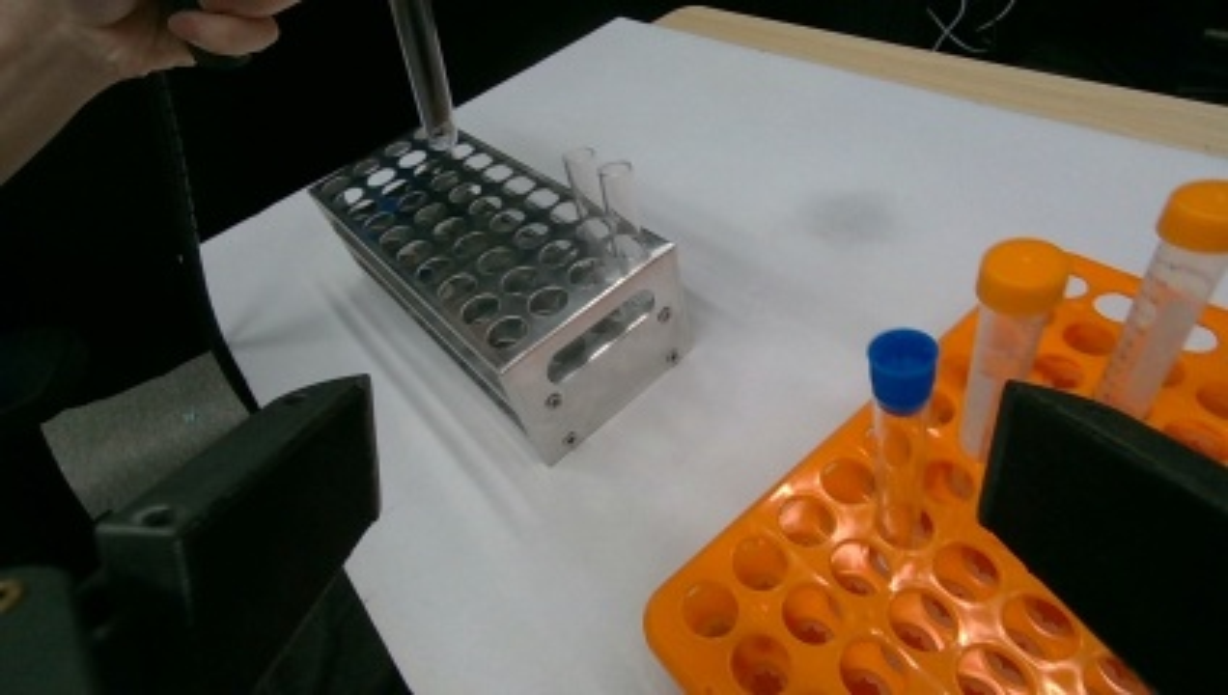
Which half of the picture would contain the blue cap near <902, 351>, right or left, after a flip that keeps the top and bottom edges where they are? left
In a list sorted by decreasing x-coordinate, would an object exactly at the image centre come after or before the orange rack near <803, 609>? after
